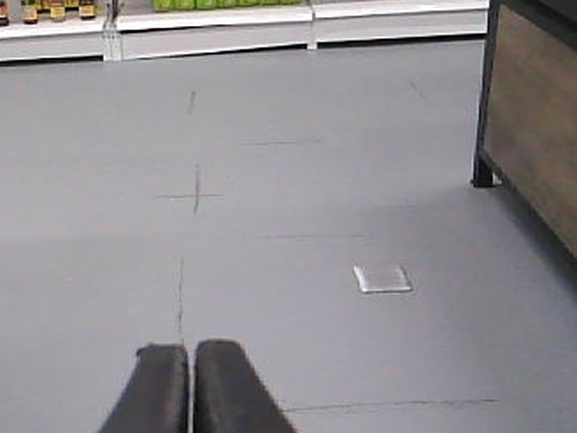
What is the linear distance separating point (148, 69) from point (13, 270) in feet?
5.876

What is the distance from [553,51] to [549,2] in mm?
193

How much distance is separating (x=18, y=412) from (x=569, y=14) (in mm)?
1270

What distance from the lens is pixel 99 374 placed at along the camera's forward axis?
68.14 inches

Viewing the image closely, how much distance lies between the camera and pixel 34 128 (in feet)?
10.058

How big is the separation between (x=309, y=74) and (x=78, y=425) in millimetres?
2294

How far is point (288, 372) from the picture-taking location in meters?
1.738

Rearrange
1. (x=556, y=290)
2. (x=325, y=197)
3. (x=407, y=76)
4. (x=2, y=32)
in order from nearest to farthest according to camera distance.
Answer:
1. (x=556, y=290)
2. (x=325, y=197)
3. (x=407, y=76)
4. (x=2, y=32)

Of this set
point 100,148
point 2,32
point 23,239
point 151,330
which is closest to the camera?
point 151,330

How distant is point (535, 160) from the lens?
6.865 ft

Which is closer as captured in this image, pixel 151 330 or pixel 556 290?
pixel 151 330

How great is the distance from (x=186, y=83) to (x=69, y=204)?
3.920 feet

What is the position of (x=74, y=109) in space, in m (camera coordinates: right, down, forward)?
(-0.821, -0.412, 3.261)

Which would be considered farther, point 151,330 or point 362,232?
point 362,232

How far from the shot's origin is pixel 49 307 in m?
1.956

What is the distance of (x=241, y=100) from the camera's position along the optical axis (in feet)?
10.821

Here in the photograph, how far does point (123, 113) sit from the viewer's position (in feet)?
10.512

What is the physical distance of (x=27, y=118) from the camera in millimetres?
3189

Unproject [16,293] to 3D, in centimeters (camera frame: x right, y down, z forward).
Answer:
(-64.5, 18.5, 201.2)

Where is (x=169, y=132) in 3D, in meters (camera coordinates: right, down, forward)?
(-0.418, -0.296, 3.017)

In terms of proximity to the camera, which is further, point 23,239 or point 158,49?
point 158,49

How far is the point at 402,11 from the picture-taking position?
12.901 ft

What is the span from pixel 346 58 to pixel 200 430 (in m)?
3.780
